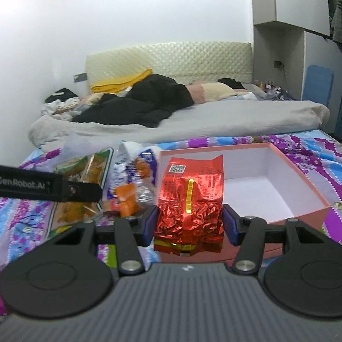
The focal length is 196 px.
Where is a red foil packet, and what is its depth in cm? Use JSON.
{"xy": [194, 200], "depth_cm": 13.7}
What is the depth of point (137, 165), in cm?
54.3
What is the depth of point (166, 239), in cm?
12.6
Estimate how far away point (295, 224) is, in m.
0.079
